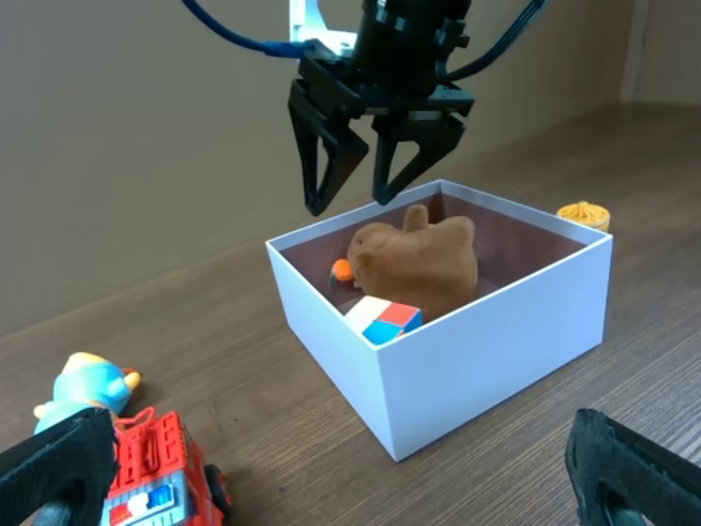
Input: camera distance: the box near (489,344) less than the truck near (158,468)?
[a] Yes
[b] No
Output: b
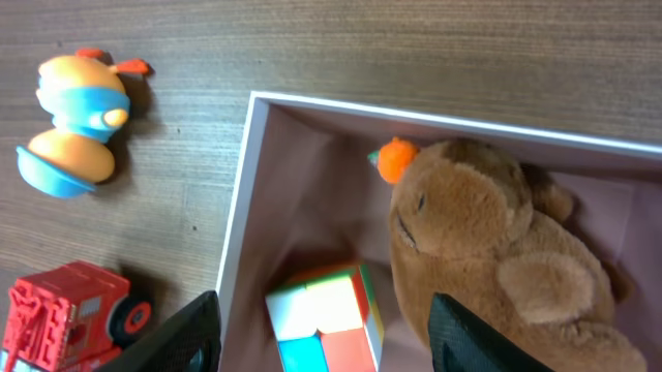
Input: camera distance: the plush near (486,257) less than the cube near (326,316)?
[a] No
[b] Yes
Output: b
